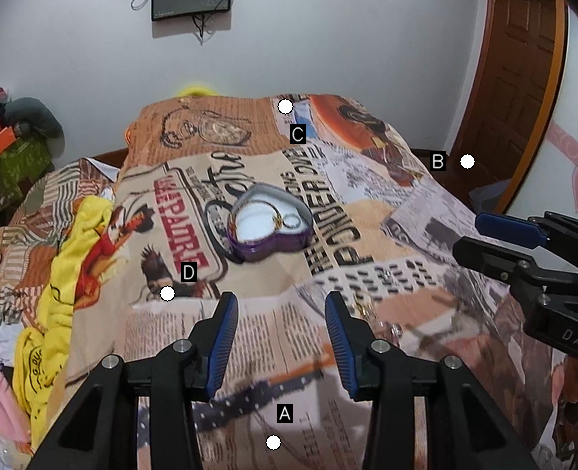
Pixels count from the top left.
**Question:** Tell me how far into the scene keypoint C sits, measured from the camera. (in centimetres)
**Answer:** About 74.0 cm.

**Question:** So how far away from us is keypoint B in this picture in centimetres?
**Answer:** About 168.6 cm.

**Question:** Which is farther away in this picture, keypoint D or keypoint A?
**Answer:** Keypoint D.

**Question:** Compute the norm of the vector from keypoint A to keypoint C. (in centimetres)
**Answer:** About 83.0 cm.

